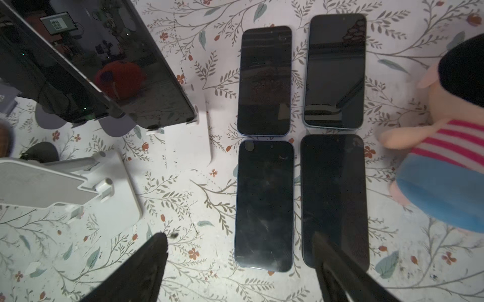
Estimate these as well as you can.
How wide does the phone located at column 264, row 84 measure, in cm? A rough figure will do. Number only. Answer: 7
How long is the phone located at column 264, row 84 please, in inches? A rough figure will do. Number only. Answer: 6
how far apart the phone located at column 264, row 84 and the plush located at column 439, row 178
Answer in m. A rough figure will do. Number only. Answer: 0.19
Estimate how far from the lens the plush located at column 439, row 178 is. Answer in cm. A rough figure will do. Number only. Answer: 14
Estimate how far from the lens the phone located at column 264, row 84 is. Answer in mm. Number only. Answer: 233
